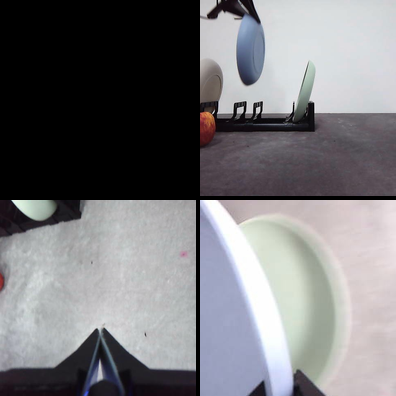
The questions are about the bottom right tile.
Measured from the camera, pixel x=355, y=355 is 53.9 centimetres away.
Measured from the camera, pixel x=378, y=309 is 60.6 centimetres away.
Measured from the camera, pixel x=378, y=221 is 70.1 centimetres away.
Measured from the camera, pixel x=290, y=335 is 34.7 centimetres away.
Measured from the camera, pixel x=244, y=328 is 15.3 centimetres away.
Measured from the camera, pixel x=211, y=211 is 11.7 centimetres away.
